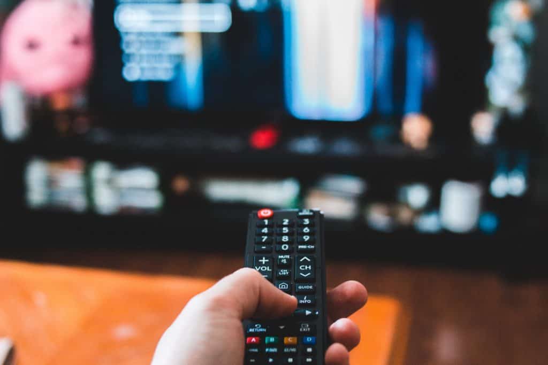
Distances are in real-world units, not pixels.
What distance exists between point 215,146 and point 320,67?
18.9 inches

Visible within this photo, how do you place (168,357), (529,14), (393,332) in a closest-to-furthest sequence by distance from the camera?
(168,357) → (393,332) → (529,14)

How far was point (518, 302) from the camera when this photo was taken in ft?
5.90

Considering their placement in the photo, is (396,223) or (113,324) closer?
(113,324)

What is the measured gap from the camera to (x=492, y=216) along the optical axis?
6.52 ft

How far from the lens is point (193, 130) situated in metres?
2.27

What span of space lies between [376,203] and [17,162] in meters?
1.45

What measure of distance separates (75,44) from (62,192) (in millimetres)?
609

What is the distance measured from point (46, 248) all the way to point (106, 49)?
84 centimetres

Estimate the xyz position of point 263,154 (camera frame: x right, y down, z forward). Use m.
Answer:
(-0.04, -0.10, 2.03)

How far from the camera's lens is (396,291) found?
73.6 inches

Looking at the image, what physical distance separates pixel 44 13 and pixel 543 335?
7.10 feet

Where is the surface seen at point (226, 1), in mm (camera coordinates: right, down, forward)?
(-179, -675, 2117)

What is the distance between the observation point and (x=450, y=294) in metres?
1.85

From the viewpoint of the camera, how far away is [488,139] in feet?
6.41

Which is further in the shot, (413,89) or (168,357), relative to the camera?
(413,89)

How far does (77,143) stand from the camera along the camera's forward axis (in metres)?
2.19

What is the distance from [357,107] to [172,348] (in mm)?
1625

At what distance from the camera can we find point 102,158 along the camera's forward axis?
2.19 metres

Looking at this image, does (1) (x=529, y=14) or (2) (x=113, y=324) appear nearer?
(2) (x=113, y=324)

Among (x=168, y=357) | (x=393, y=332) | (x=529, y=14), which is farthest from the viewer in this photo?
(x=529, y=14)

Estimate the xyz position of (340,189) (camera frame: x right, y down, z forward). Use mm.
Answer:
(243, 26, 2086)

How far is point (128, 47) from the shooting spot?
223 centimetres
